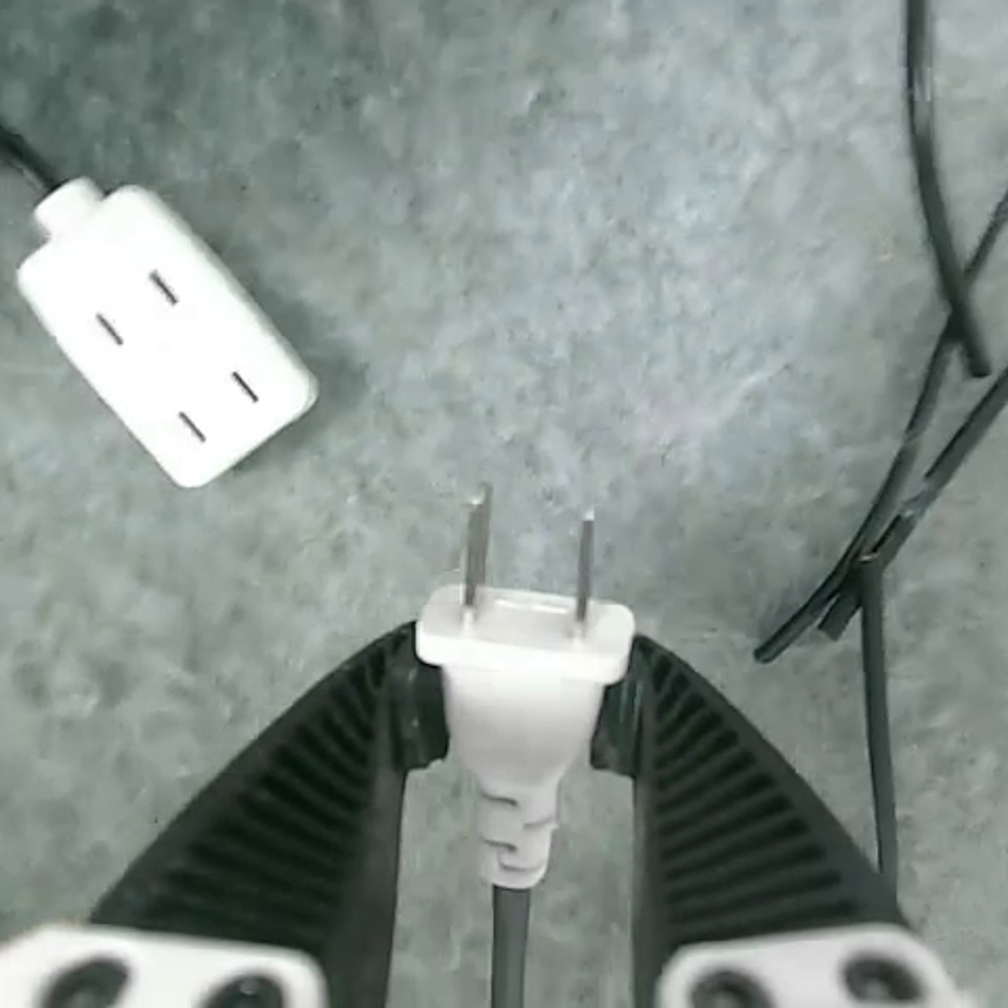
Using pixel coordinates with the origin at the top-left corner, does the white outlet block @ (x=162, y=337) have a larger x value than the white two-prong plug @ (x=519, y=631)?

no

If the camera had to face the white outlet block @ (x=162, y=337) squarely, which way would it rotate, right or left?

left

